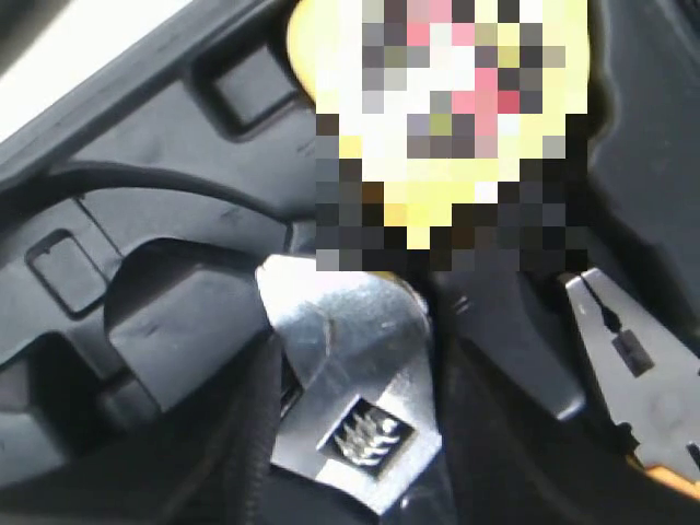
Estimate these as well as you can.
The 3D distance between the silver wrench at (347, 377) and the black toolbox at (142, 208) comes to 6.1 centimetres.
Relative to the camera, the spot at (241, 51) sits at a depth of 11.9 centimetres.
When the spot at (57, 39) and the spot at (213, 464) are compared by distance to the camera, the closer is the spot at (213, 464).
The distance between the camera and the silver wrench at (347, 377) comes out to 11.0 centimetres.
